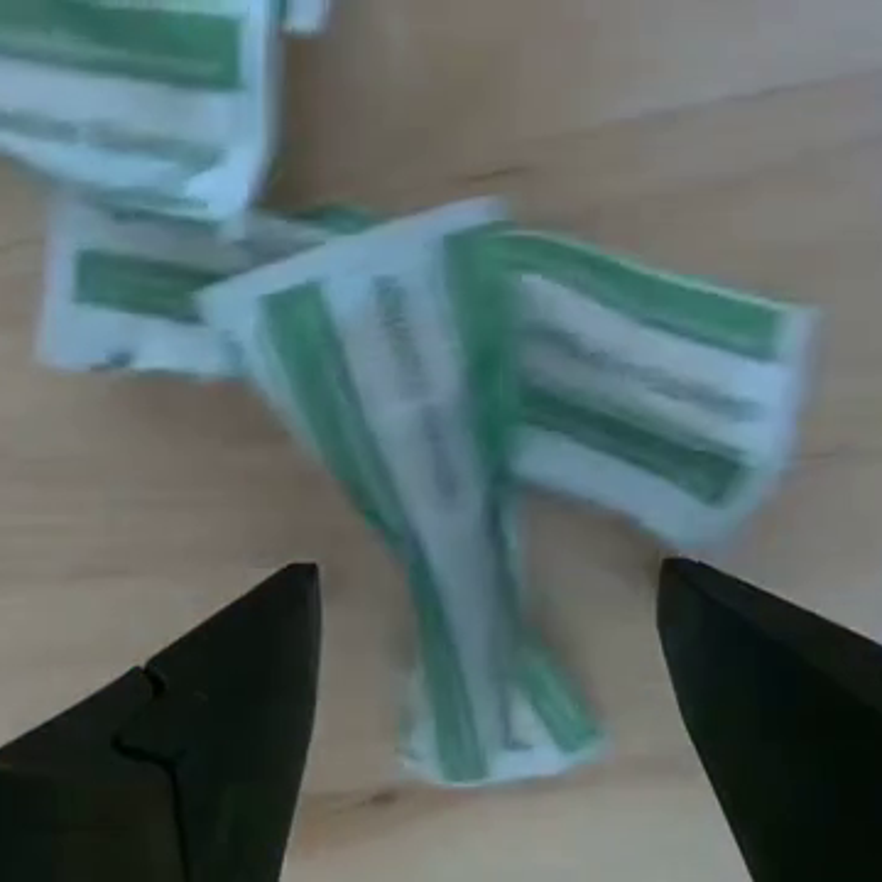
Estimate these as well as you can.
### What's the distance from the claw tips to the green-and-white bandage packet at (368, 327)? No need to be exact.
Around 0.04 meters, I'd say.

